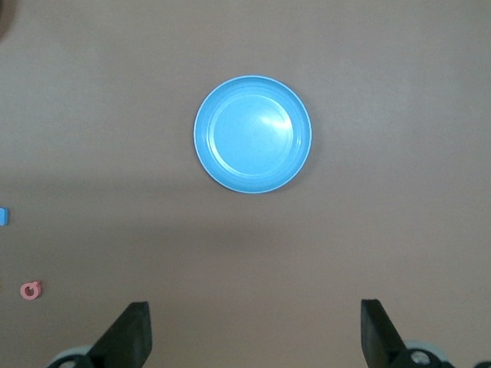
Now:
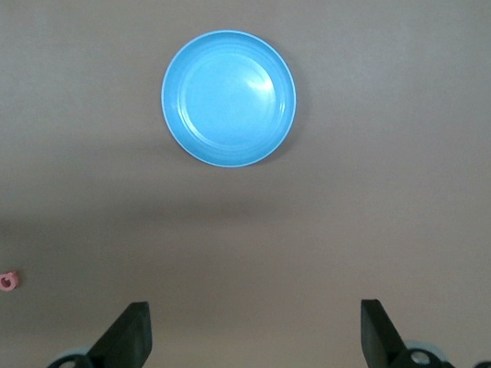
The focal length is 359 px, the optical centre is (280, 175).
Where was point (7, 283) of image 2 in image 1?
[31, 292]
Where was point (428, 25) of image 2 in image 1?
[425, 80]
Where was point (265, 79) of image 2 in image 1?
[285, 118]
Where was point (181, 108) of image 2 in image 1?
[210, 140]
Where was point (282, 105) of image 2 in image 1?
[298, 141]
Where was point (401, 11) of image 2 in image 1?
[403, 68]
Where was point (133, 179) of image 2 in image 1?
[160, 200]
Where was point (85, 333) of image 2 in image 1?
hidden
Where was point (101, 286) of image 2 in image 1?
[119, 299]
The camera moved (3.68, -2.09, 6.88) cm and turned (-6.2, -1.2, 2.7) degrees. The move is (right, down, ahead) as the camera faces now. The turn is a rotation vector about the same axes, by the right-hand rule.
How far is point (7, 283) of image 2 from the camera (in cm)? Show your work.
Same point in image 1: (31, 292)
Lens distortion: small
With the camera's turn undone = (31, 292) rotated by (6.2, 1.2, -2.7) degrees = (54, 260)
Shift in x = 54 − 7 = 47 px
Pixels from centre = 54 − 280 = -226 px
Depth = (focal length × move right − pixels from centre × move ahead) ÷ shift = (359 × 3.68 − (-226) × 6.88) ÷ 47 = (1321.12 − (-1554.88)) ÷ 47 = 2876 ÷ 47 = 61.2 cm
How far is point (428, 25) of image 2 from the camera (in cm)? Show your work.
Same point in image 1: (425, 80)
Lens distortion: small
With the camera's turn undone = (425, 80) rotated by (6.2, 1.2, -2.7) degrees = (434, 29)
Shift in x = 434 − 428 = 6 px, too small to triangulate
Depth ≈ 51.6 cm
